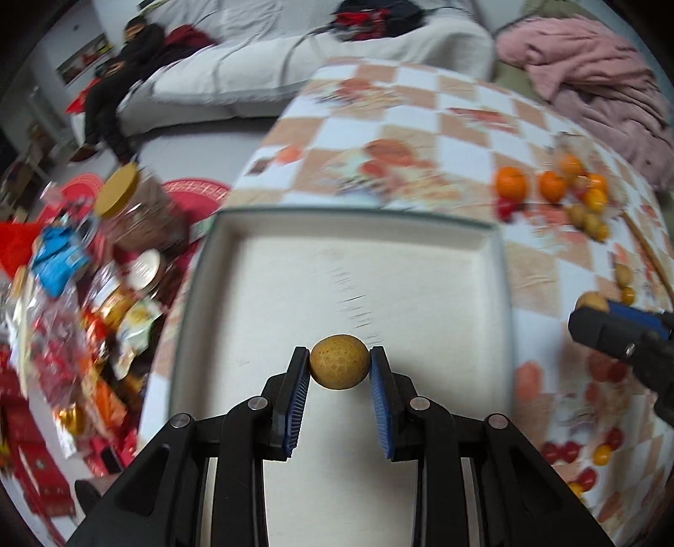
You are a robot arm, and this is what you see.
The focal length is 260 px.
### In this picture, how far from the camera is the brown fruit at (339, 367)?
~104 millimeters

